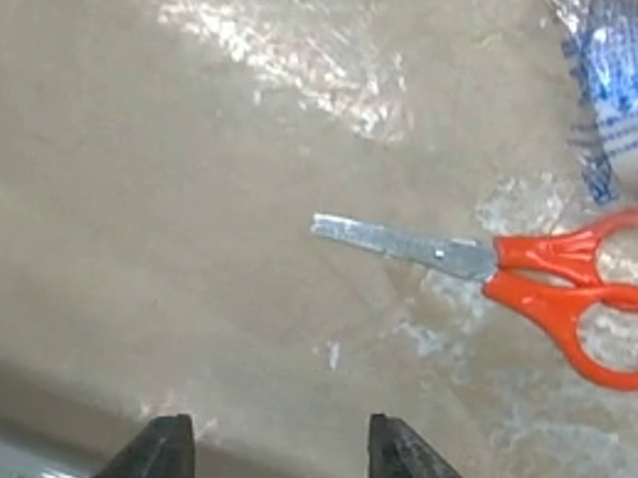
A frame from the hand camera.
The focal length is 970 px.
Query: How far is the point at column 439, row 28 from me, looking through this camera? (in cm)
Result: 24.3 centimetres
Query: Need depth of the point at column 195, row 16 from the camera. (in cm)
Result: 25.8 centimetres
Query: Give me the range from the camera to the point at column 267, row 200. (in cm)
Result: 24.9 centimetres
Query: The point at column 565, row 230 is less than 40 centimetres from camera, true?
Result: yes
